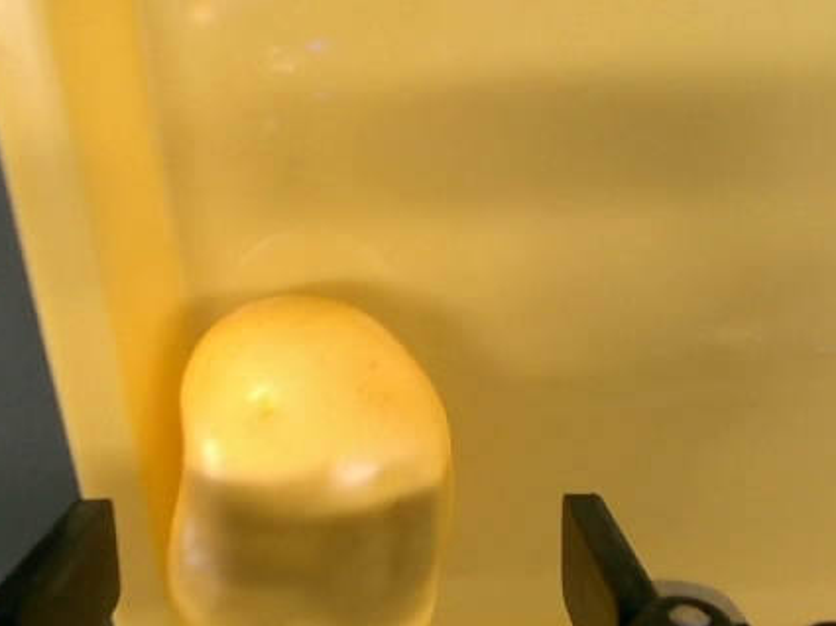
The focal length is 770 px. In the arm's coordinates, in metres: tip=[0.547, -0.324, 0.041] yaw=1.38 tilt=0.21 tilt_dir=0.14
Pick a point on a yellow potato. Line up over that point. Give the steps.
Yellow potato: at (315, 445)
Spot straight below the gripper: (341, 546)
Error right in the picture ≈ -0.004 m
Error up in the picture ≈ 0.026 m
Picture right, in the arm's axes = (cos(yaw), sin(yaw)) = (cos(1.38), sin(1.38)) = (0.190, 0.982)
Picture up, in the arm's axes = (-sin(yaw), cos(yaw)) = (-0.982, 0.190)
Move = error right × picture right + error up × picture up = -0.004 × (0.190, 0.982) + 0.026 × (-0.982, 0.190) = (-0.026, 0.001) m
Goal = tip + move = (0.547, -0.324) + (-0.026, 0.001) = (0.521, -0.323) m
Distance to move = √((-0.026)² + 0.001²) = 0.026 m
Lined up before moving (within 0.02 m)? 0.026 ≥ 0.02, so no
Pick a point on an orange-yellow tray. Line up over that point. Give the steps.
Orange-yellow tray: at (50, 172)
Spot straight below the gripper: (341, 546)
Error right in the picture ≈ -0.057 m
Error up in the picture ≈ 0.081 m
Picture right, in the arm's axes = (cos(yaw), sin(yaw)) = (cos(1.38), sin(1.38)) = (0.190, 0.982)
Picture up, in the arm's axes = (-sin(yaw), cos(yaw)) = (-0.982, 0.190)
Move = error right × picture right + error up × picture up = -0.057 × (0.190, 0.982) + 0.081 × (-0.982, 0.190) = (-0.090, -0.041) m
Goal = tip + move = (0.547, -0.324) + (-0.090, -0.041) = (0.457, -0.365) m
Distance to move = √((-0.090)² + (-0.041)²) = 0.099 m
Lined up before moving (within 0.02 m)? 0.099 ≥ 0.02, so no
